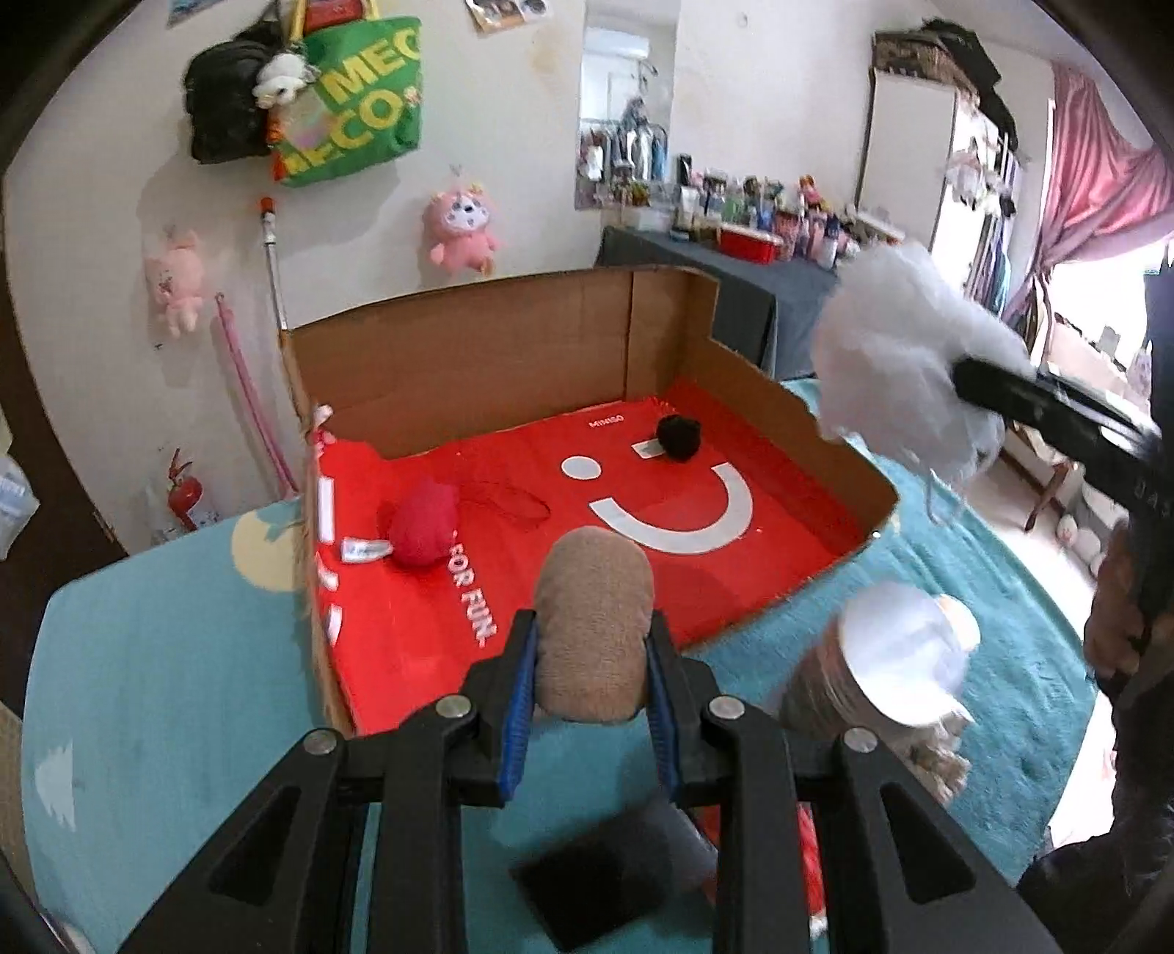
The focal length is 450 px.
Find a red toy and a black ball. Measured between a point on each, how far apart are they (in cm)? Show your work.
Red toy: pixel (423, 525), depth ≈ 27.4 cm
Black ball: pixel (679, 437), depth ≈ 37.2 cm
Gap across the image ≈ 19.6 cm
Depth gap = 37.2 - 27.4 = 9.8 cm
Total distance = √(gap across the image² + depth gap²) = √(19.6² + 9.8²) = 21.9 cm
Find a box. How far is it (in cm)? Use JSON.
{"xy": [514, 353], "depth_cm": 35.5}
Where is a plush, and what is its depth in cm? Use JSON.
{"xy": [593, 632], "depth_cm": 10.2}
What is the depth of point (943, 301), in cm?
11.2
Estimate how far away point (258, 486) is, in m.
1.150
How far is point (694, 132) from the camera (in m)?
1.001
